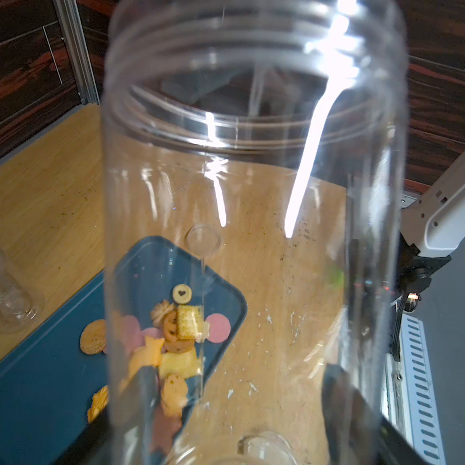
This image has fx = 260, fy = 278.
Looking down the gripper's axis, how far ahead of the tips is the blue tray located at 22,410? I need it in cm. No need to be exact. Close to 12 cm.
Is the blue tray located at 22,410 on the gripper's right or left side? The blue tray located at 22,410? left.
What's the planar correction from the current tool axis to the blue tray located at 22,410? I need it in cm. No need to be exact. It's 24 cm to the left and 22 cm down.
